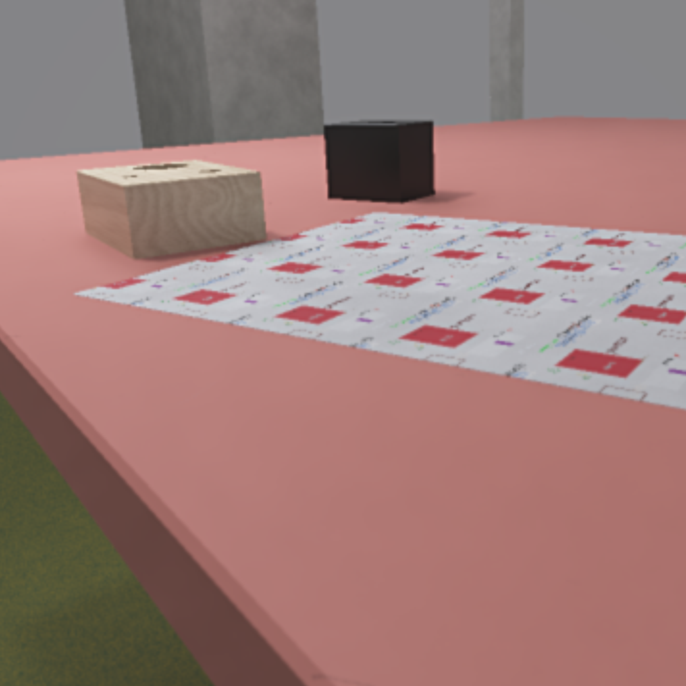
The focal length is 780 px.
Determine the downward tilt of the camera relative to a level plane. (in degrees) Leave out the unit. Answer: 19
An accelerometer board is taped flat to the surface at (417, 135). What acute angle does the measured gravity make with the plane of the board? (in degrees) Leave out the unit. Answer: 0
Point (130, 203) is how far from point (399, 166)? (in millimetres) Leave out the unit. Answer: 192
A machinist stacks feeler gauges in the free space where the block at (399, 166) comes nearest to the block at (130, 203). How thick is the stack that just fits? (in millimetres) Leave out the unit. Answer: 96
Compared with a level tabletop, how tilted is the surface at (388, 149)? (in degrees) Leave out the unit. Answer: 90
